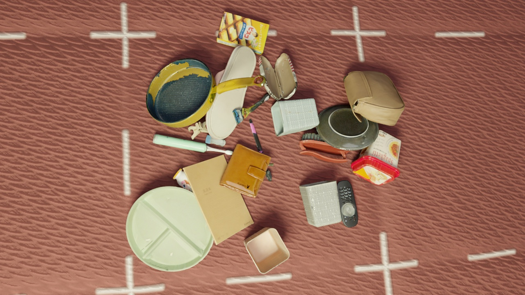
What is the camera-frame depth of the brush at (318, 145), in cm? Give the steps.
Edge pixels: (299, 142), (346, 156)
Real size across the view ≈ 14.0 cm
Size in the image = √((346 − 299)² + (156 − 142)²) = 49 px
Focal length ≈ 380 px
Distance from the camera = focal length × real size / size in the image = 380 × 14.0 / 49 = 108.6 cm
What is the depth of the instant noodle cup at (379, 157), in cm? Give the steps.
Edge pixels: (398, 139), (366, 180)
Real size across the view ≈ 15.1 cm
Size in the image = √((398 − 366)² + (180 − 139)²) = 52 px
Distance from the camera = focal length × real size / size in the image = 380 × 15.1 / 52 = 110.3 cm
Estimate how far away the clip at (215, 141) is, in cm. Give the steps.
Edge pixels: (205, 138), (225, 144)
Real size across the view ≈ 5.7 cm
Size in the image = √((225 − 205)² + (144 − 138)²) = 21 px
Distance from the camera = focal length × real size / size in the image = 380 × 5.7 / 21 = 103.1 cm
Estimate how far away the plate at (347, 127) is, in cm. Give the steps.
Edge pixels: (316, 127), (378, 127)
Real size across the view ≈ 17.8 cm
Size in the image = 378 − 316 = 62 px
Distance from the camera = focal length × real size / size in the image = 380 × 17.8 / 62 = 109.1 cm
